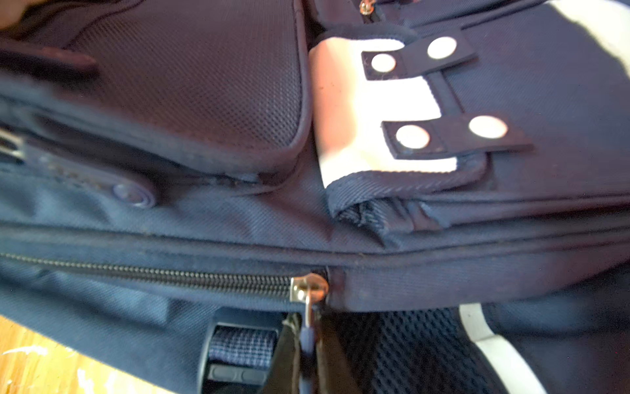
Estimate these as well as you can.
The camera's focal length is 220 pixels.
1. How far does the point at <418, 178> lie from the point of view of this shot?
approx. 9.0 cm
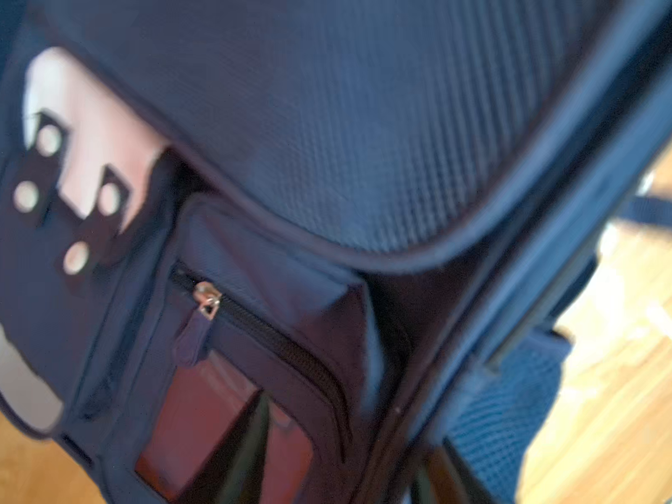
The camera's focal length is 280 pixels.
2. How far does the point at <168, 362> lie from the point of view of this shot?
approx. 15.3 cm
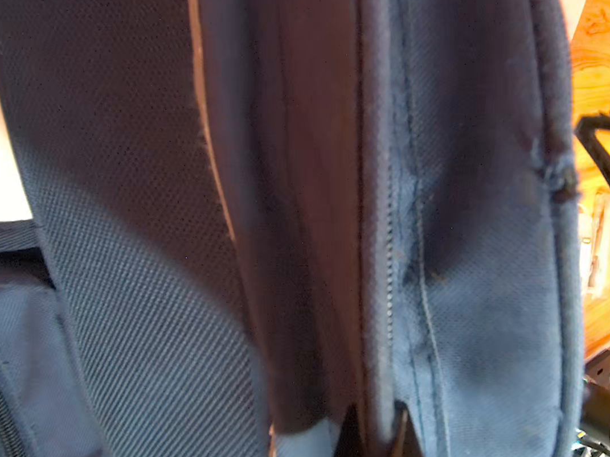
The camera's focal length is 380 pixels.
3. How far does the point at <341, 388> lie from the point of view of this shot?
approx. 10.5 cm
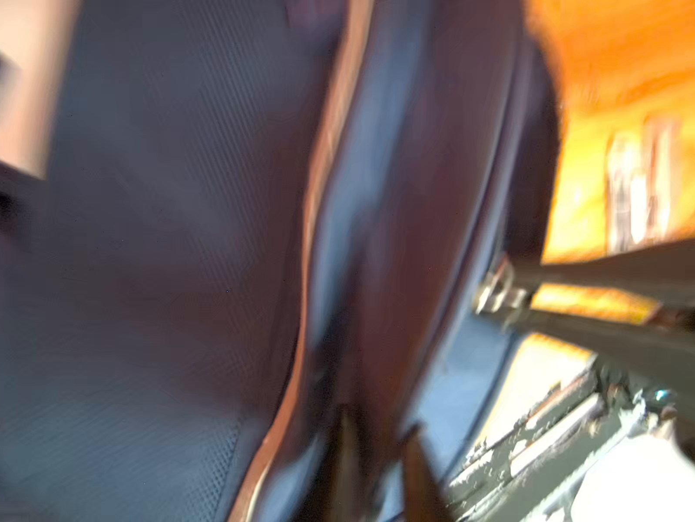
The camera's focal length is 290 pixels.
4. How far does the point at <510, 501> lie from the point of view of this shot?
approx. 32.2 cm
